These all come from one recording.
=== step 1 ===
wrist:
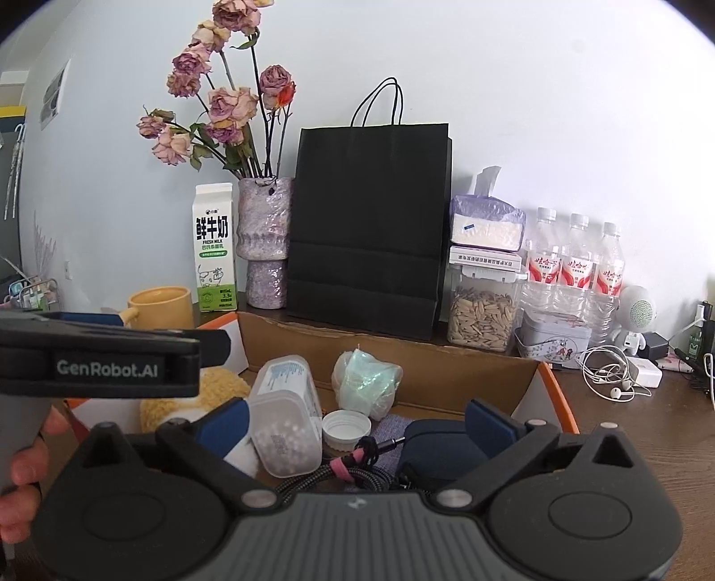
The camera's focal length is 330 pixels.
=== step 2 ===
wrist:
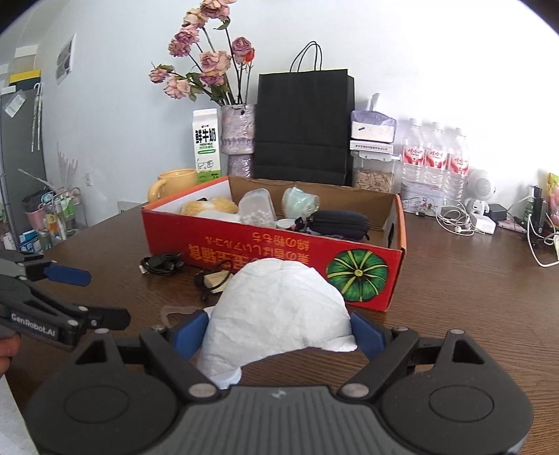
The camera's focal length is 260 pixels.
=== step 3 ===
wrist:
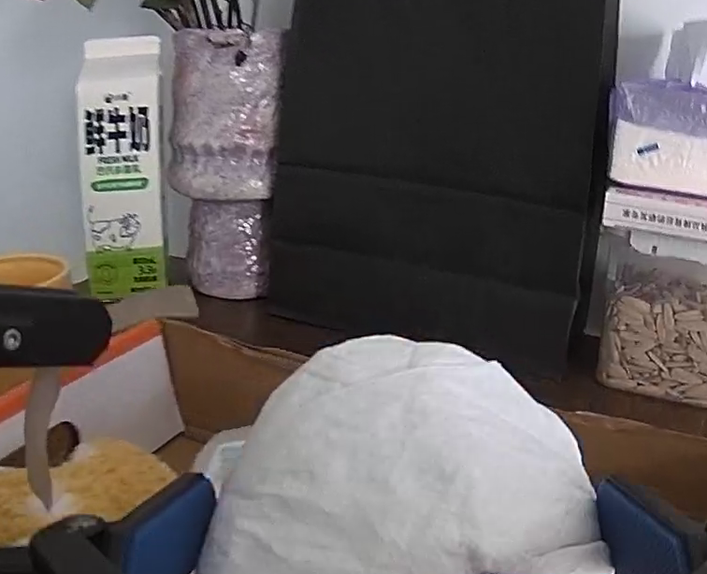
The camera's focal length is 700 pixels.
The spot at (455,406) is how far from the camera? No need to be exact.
About 13 centimetres

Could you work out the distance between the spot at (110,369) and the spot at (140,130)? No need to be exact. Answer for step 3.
About 29 centimetres

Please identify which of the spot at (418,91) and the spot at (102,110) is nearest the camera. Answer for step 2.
The spot at (418,91)

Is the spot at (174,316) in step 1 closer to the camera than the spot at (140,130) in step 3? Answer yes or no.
Yes

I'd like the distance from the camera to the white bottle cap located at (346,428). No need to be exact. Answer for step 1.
About 26 centimetres

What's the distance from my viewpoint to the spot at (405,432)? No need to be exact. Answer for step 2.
About 4 centimetres

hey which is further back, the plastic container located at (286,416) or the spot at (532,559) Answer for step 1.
The plastic container located at (286,416)

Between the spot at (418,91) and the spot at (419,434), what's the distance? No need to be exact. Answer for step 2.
About 74 centimetres

